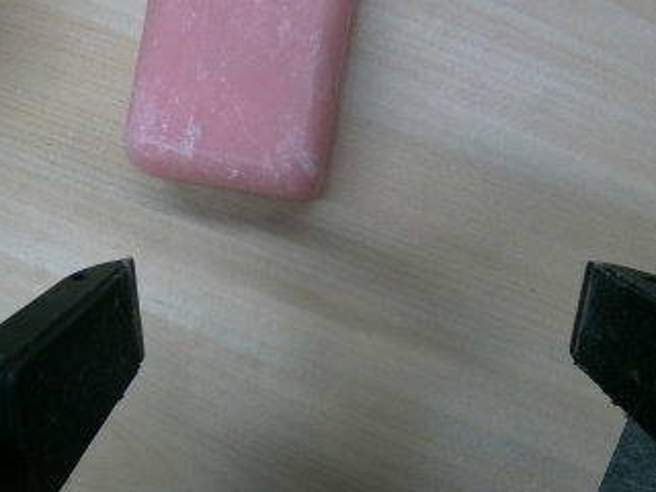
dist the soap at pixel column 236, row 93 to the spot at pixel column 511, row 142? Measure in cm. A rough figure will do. Around 8 cm.
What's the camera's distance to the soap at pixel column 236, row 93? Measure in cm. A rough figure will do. Around 11 cm.
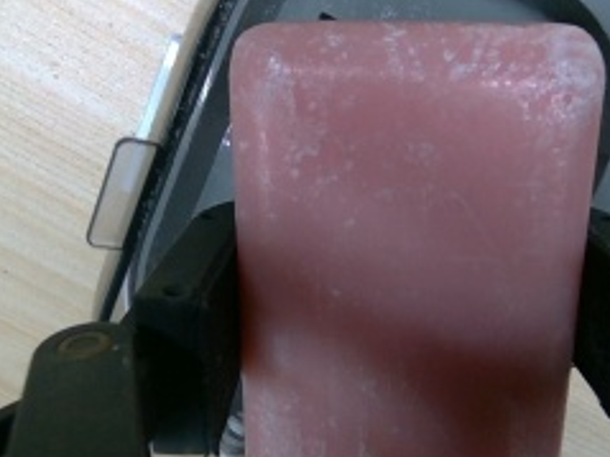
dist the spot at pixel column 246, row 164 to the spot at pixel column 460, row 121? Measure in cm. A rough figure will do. Around 3 cm.
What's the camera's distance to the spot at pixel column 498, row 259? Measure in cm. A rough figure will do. Around 8 cm.
